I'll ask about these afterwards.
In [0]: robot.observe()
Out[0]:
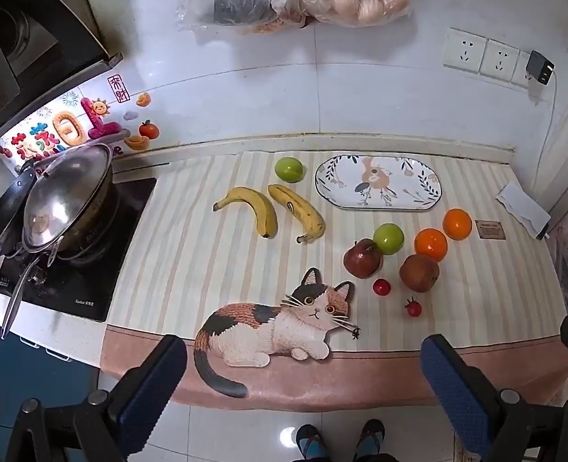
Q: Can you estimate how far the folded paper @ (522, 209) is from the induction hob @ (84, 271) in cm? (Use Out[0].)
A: 105.3 centimetres or so.
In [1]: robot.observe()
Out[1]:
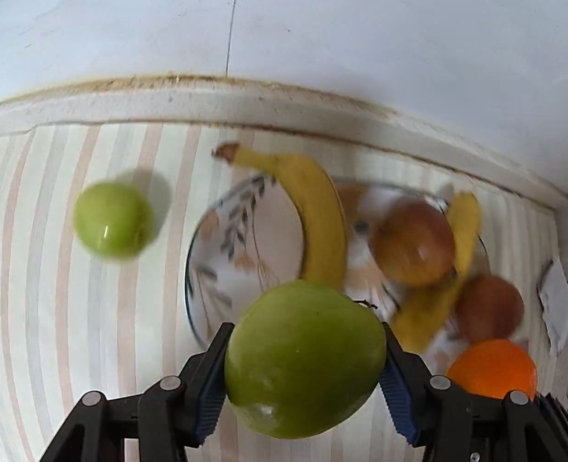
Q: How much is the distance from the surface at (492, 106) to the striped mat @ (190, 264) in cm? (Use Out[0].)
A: roughly 76.0 centimetres
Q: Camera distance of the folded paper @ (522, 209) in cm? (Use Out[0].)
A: 48.6 centimetres, roughly.
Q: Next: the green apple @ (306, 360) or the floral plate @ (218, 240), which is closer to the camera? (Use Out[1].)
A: The green apple is closer.
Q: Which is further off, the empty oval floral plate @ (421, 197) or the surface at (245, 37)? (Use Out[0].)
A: I think the empty oval floral plate @ (421, 197).
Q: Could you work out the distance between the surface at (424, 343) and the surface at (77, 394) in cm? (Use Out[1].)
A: About 28.8 centimetres, straight-line.
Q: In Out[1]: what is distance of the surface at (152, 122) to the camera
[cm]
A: The depth is 21.1 centimetres.
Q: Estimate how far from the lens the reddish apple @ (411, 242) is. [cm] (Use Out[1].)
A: 17.7 centimetres.
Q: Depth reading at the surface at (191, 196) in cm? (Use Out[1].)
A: About 21.0 centimetres from the camera.
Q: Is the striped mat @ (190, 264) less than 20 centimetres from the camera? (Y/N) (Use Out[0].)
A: N
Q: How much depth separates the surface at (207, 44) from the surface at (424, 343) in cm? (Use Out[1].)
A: Close to 3.9 centimetres.
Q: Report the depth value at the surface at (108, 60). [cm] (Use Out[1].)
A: I'd say 14.7 centimetres.
